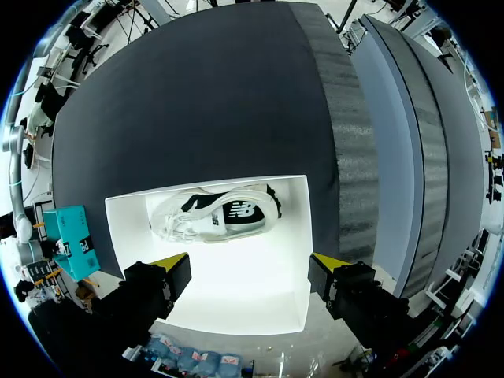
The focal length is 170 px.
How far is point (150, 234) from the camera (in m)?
0.381
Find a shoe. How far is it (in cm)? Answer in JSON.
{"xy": [197, 214], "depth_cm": 29.1}
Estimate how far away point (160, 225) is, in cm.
31.7
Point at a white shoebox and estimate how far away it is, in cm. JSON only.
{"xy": [247, 287], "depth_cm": 37.9}
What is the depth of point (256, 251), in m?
0.368
